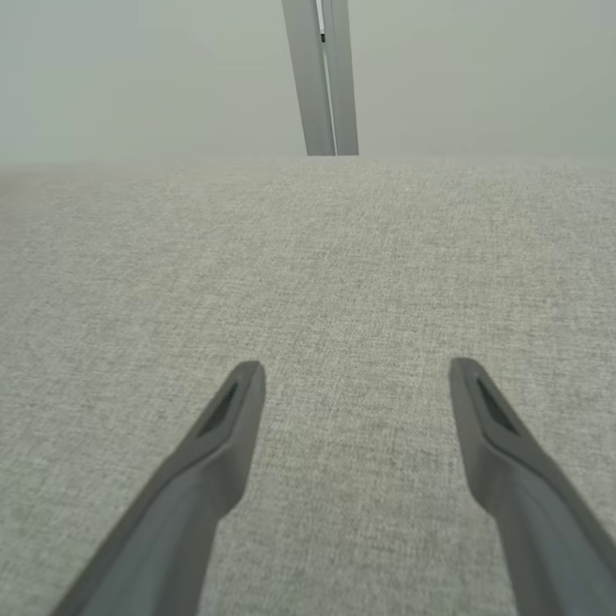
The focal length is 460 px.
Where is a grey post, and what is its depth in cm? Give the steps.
Location: (321, 74)
Edges: (294, 79), (352, 74)
Size in pixels = √((352 - 294)² + (79 - 74)²) = 58 px
Physical size ≈ 7.4 cm
Distance = focal length × physical size / size in pixels = 460 × 7.4 / 58 = 58.7 cm
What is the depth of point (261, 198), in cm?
25.2
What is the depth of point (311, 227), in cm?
22.1
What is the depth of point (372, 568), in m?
0.10
